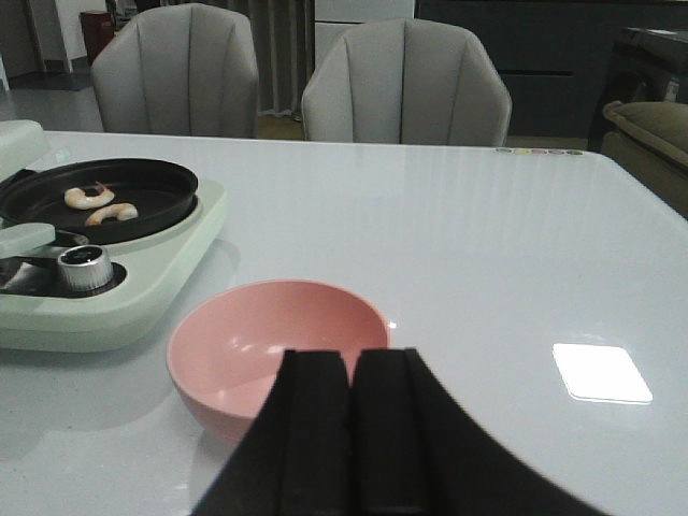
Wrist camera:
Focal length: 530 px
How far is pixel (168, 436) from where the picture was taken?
Maybe 333 mm.

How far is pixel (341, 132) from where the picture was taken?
Maybe 1288 mm.

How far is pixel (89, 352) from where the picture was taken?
Maybe 400 mm.

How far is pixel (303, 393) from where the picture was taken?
Maybe 95 mm.

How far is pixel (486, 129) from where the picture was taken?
Maybe 1205 mm.

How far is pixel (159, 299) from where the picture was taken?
Maybe 382 mm.

